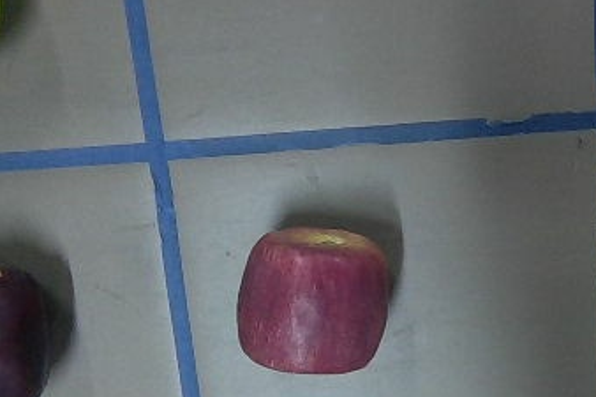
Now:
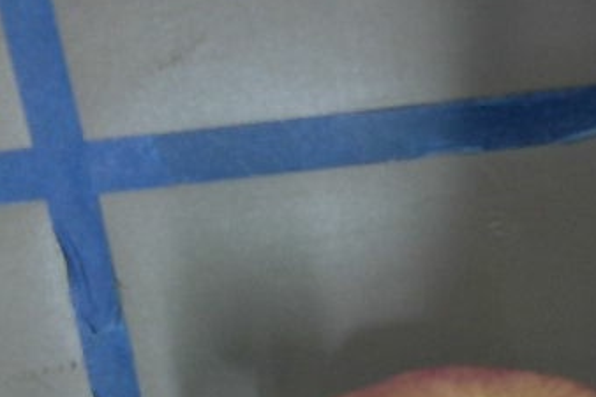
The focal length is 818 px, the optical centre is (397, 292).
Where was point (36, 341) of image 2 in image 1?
[141, 214]
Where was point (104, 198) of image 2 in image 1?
[169, 162]
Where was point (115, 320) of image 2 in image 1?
[170, 207]
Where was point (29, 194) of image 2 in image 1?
[142, 159]
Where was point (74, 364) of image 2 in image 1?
[155, 223]
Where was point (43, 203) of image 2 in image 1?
[147, 163]
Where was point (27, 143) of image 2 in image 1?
[144, 140]
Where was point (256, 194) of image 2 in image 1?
[225, 162]
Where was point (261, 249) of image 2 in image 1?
[226, 182]
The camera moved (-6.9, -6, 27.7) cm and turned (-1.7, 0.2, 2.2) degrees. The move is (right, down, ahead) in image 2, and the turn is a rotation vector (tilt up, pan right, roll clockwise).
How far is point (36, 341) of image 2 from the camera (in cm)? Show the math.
Match in image 1: (141, 214)
Lens distortion: small
Corrected for the turn = (141, 214) rotated by (1.7, -0.2, -2.2) degrees = (134, 199)
Disparity in y = 199 - 341 = -142 px
Pixels from centre = 199 - 292 = -93 px
Depth = (focal length × move down - pixels from centre × move ahead) / disparity = (818 × (-6) - (-93) × 27.7) / (-142) = (-4908 - (-2576.1)) / (-142) = -2331.9 / (-142) = 16.4 cm
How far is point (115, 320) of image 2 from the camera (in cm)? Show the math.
Match in image 1: (170, 207)
Lens distortion: small
Corrected for the turn = (170, 207) rotated by (1.7, -0.2, -2.2) degrees = (163, 191)
Disparity in y = 191 - 320 = -129 px
Pixels from centre = 191 - 292 = -101 px
Depth = (focal length × move down - pixels from centre × move ahead) / disparity = (818 × (-6) - (-101) × 27.7) / (-129) = (-4908 - (-2797.7)) / (-129) = -2110.3 / (-129) = 16.4 cm
